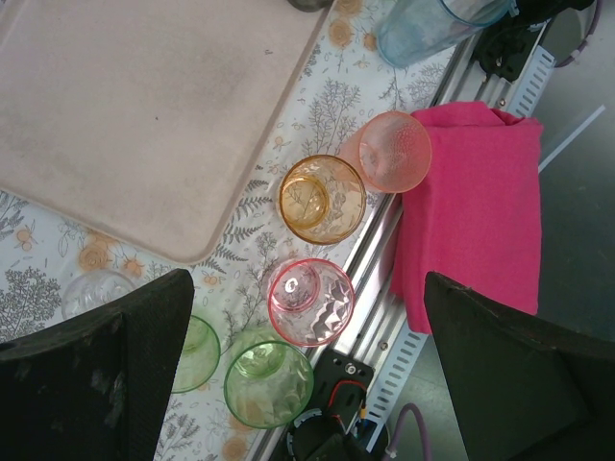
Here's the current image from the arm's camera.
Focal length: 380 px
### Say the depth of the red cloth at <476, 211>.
433 mm from the camera.

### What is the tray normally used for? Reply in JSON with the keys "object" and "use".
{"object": "tray", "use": "holding or carrying items such as dishes and glasses"}

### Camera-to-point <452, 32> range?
Maybe 346 mm.

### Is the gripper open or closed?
It is open.

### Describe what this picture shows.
Seen from above between two dark gripper fingers, several tinted drinking glasses stand near a pale tray on a floral-patterned surface, with a bright pink folded cloth off to the side.

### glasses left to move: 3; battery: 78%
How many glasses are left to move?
There are 3 glasses left to move.

